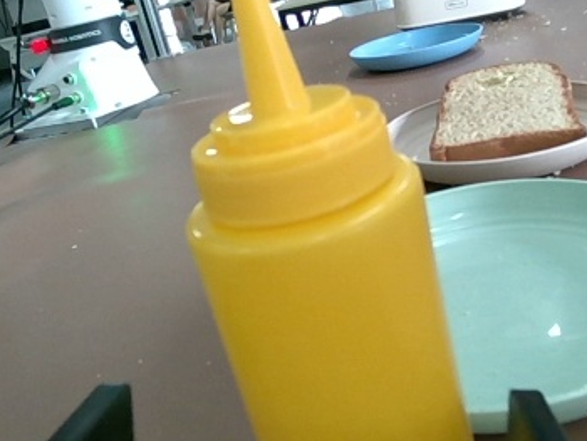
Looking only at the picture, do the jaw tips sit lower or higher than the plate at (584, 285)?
Lower.
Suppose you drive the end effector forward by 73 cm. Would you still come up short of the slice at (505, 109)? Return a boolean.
False
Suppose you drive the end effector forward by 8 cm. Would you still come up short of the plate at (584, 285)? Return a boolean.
True
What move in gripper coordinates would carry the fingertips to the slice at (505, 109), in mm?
Right 123 mm / up 64 mm / forward 364 mm.
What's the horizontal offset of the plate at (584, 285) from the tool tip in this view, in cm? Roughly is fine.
Right 11 cm.
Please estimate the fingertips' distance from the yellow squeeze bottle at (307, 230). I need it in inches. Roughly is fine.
3 in.
